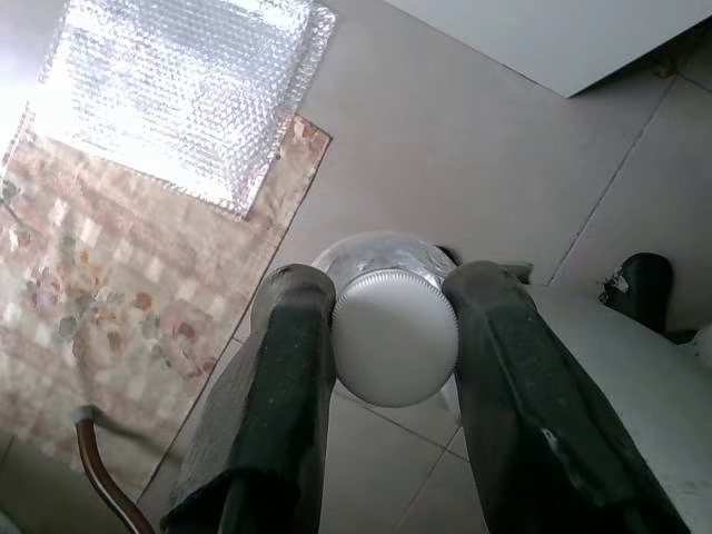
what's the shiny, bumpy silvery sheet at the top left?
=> It looks like a sheet of bubble wrap.
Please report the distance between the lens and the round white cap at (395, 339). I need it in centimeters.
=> About 8.9 cm.
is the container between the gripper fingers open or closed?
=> It's closed, with its lid on.
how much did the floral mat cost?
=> I can't tell its price from the photo.
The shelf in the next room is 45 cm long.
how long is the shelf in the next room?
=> The shelf in the next room is 45 cm long.
